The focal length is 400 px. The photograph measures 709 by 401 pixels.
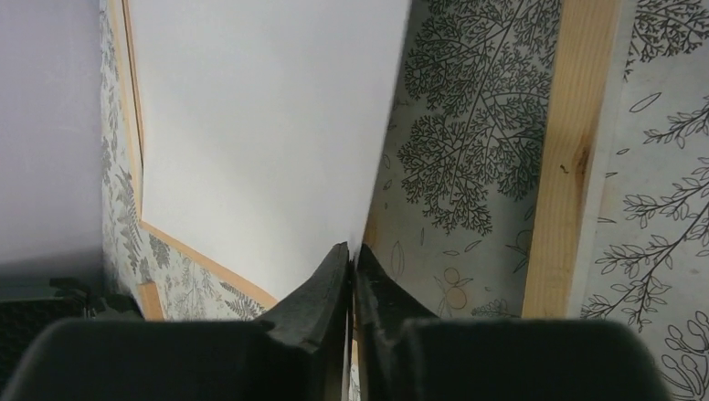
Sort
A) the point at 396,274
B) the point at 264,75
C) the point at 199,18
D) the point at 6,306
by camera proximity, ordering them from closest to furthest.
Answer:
1. the point at 396,274
2. the point at 264,75
3. the point at 199,18
4. the point at 6,306

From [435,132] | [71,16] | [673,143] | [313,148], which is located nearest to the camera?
[673,143]

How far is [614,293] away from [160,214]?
1.310 ft

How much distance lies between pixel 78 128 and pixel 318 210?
0.47 meters

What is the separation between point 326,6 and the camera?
0.702 feet

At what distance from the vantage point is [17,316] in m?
0.53

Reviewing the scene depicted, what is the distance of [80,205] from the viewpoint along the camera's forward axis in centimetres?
59.6

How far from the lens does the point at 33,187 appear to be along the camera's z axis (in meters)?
0.54

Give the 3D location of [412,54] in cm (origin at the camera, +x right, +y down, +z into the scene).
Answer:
(2.6, -6.7, 18.1)

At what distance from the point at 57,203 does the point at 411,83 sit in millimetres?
603

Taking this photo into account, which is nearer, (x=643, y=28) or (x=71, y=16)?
(x=643, y=28)

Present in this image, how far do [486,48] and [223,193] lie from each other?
23.2 centimetres

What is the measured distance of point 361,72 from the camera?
20.4 cm

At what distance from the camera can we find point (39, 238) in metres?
0.58

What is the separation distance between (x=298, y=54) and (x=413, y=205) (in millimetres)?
116

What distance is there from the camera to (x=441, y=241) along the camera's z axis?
187mm

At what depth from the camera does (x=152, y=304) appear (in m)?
0.49

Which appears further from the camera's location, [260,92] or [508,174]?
[260,92]

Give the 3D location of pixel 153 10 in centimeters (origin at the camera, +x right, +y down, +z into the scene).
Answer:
(-18.3, -17.3, 35.7)

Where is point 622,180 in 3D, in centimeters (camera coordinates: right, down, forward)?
(9.1, -0.7, 13.3)

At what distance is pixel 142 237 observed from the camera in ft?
1.66

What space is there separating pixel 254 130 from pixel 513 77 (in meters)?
0.18

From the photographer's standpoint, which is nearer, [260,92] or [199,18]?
[260,92]
